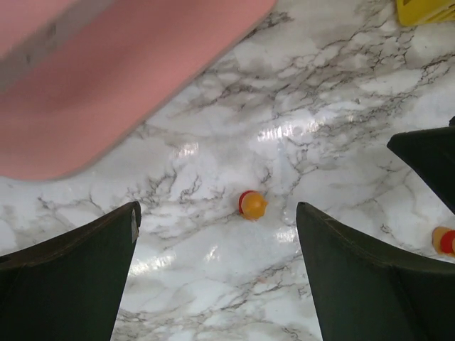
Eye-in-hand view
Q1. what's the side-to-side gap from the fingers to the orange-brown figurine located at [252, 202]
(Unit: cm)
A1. That's 2.8 centimetres right.

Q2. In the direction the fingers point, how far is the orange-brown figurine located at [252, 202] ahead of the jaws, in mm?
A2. Approx. 68 millimetres.

